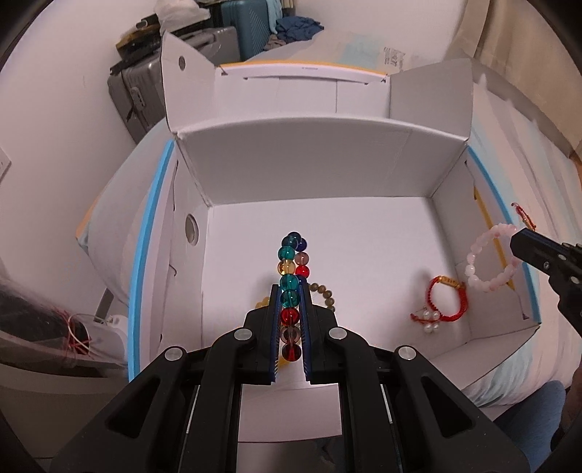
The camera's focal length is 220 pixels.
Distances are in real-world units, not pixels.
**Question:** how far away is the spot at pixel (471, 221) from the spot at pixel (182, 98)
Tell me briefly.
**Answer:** Just about 14.5 inches.

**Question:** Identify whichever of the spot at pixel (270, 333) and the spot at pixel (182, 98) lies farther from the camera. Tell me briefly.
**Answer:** That's the spot at pixel (182, 98).

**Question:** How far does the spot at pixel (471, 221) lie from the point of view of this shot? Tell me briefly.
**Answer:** It's 8.2 inches away.

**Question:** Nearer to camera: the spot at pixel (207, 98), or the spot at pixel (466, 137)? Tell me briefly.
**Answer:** It's the spot at pixel (466, 137).

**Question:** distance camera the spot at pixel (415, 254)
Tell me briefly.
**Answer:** 10.0 inches or so.

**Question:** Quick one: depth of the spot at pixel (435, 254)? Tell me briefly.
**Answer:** 10.0 inches, roughly.

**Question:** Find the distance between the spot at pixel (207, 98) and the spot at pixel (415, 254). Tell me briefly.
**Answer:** They're about 14.9 inches apart.

